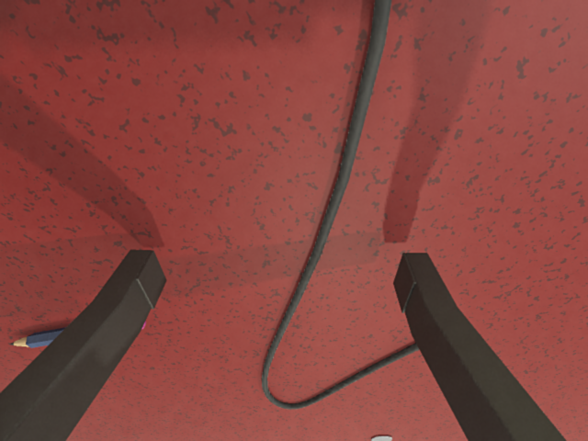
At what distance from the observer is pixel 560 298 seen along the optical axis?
0.174 m

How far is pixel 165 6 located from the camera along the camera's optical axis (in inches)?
3.41

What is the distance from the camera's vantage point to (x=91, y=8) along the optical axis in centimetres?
8.7

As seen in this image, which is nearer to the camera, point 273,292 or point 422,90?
point 422,90

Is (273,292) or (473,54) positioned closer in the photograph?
(473,54)

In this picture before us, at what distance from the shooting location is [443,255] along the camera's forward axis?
15.2 cm

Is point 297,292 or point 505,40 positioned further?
point 297,292

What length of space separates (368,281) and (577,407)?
29.2 cm

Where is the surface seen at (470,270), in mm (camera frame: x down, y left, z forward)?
(27, -96, 159)

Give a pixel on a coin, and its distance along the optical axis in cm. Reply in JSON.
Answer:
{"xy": [381, 437], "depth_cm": 32.7}

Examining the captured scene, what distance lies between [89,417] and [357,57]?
1.275 feet

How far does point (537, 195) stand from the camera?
5.06 inches

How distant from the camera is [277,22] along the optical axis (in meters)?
0.089

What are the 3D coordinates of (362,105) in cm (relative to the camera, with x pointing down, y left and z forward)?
(-3.9, -2.3, 10.0)

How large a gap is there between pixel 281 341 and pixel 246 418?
0.152 m

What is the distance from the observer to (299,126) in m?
0.109

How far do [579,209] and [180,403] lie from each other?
32.3 cm

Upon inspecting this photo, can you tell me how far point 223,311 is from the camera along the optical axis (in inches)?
7.16
